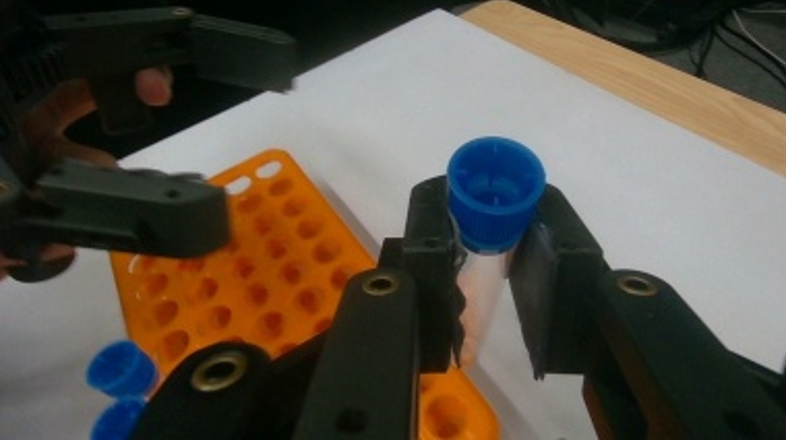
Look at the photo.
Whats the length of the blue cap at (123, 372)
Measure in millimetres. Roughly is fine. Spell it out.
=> Twenty millimetres
